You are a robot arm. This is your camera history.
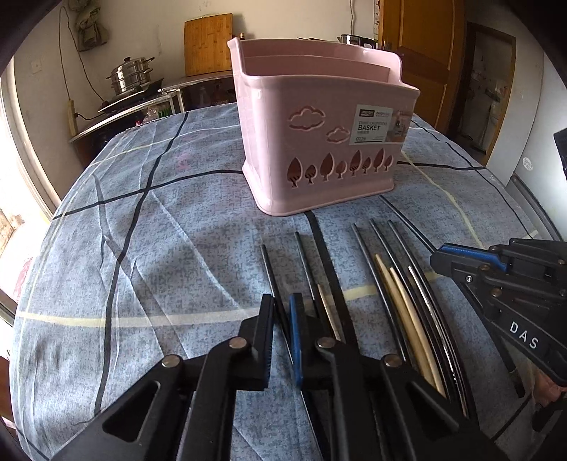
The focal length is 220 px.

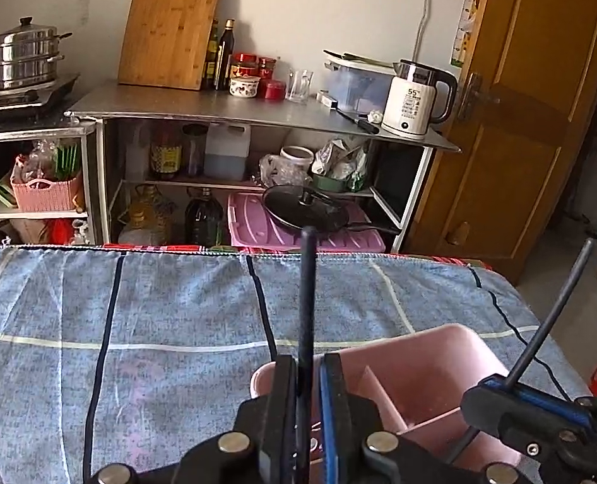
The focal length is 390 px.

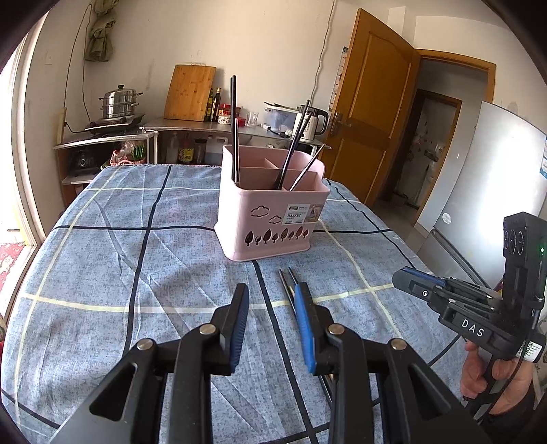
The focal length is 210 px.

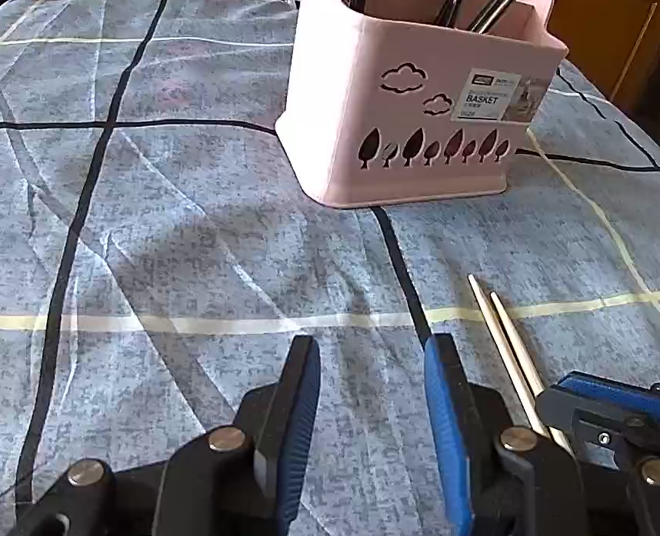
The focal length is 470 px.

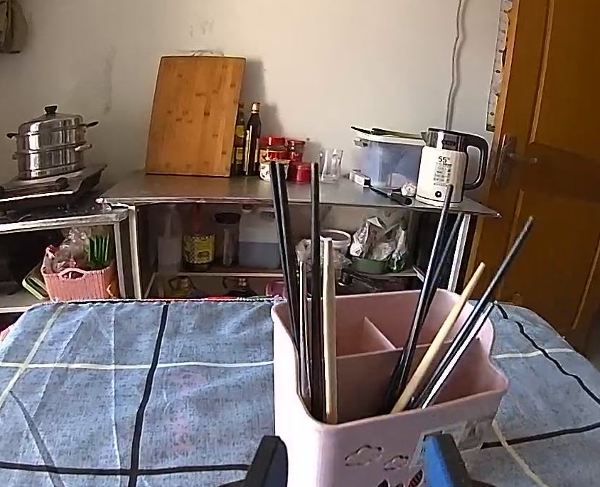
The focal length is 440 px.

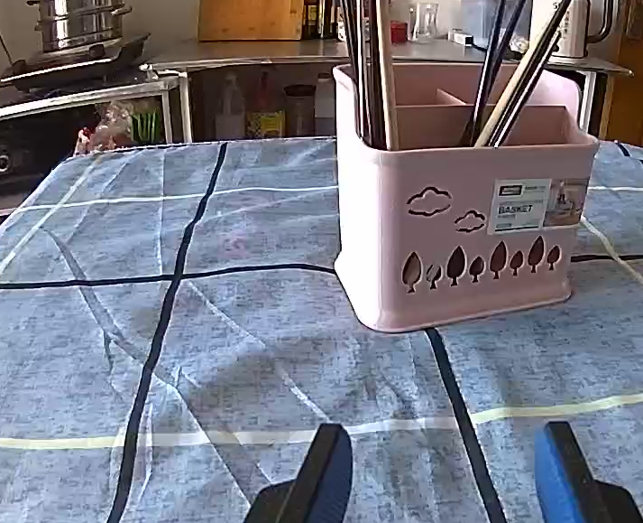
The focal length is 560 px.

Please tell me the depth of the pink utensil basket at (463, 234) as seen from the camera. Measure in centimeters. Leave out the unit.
30.5
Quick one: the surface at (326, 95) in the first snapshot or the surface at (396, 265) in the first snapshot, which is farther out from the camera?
surface at (396, 265) in the first snapshot
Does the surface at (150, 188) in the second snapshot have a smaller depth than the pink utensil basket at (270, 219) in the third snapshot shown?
nope
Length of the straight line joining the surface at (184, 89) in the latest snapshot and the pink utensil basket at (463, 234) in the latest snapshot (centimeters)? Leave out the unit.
106.0
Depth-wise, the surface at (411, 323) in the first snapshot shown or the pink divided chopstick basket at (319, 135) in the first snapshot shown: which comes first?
surface at (411, 323) in the first snapshot shown
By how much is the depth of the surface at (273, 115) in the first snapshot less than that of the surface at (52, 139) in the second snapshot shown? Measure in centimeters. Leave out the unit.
81.5
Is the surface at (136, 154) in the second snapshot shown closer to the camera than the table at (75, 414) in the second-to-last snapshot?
nope
